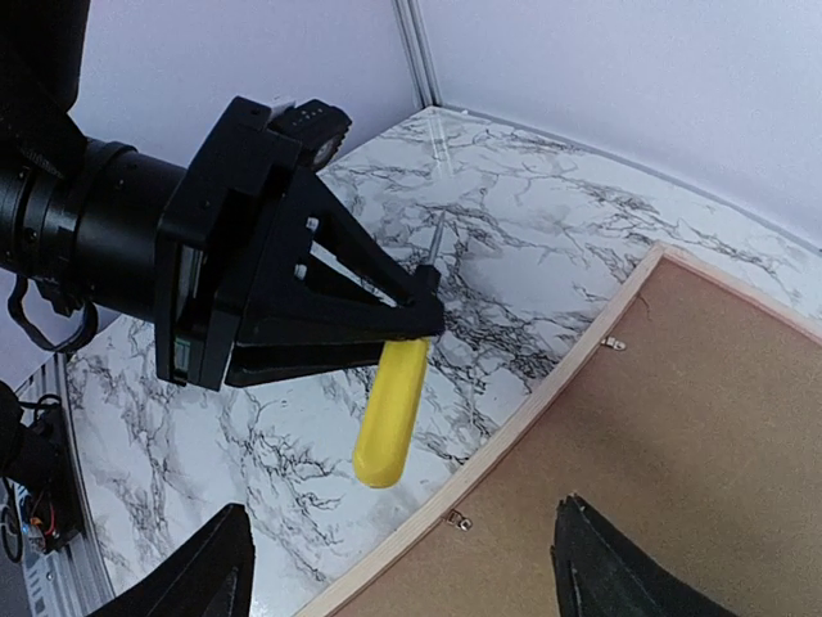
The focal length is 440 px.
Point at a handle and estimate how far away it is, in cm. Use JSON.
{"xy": [380, 453], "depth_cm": 13.5}
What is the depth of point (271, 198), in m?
0.136
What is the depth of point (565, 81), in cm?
50.5
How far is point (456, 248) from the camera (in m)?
0.446
